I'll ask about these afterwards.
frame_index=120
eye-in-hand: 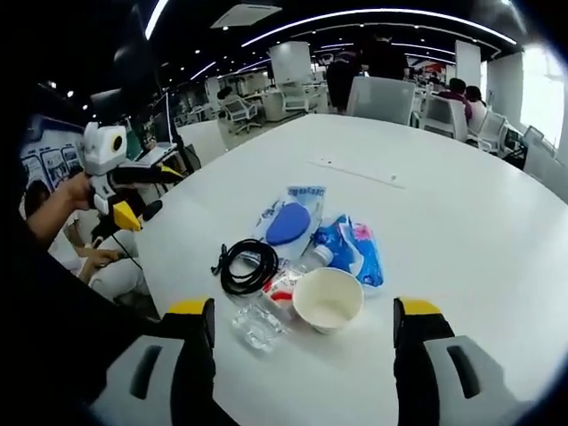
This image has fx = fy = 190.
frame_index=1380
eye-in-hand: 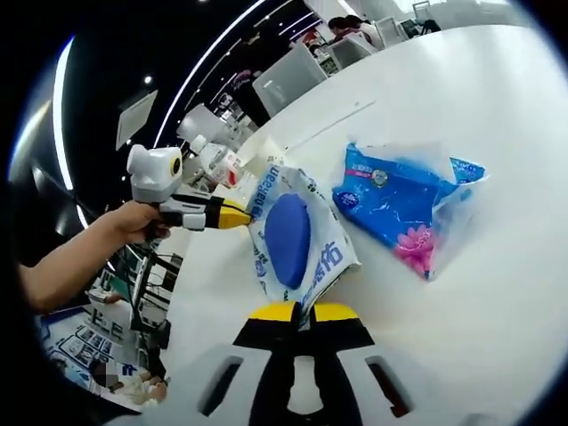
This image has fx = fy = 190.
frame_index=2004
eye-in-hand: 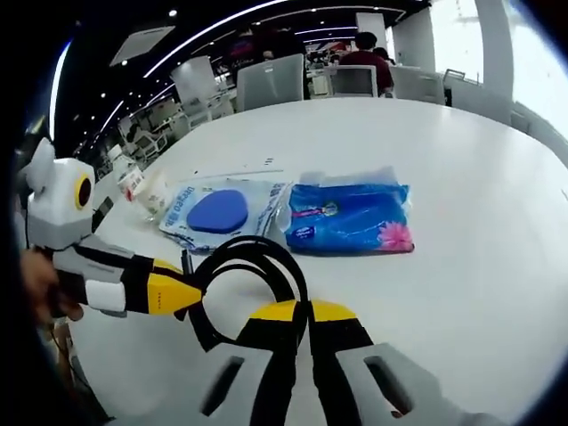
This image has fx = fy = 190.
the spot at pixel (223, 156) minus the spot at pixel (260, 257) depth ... 31.4 centimeters
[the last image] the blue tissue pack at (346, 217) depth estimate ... 18.0 centimeters
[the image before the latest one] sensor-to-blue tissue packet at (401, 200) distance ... 13.8 centimeters
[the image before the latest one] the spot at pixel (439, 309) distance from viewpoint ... 8.4 centimeters
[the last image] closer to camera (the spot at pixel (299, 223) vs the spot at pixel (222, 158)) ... the spot at pixel (299, 223)
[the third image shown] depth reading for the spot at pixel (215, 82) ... 401.9 centimeters
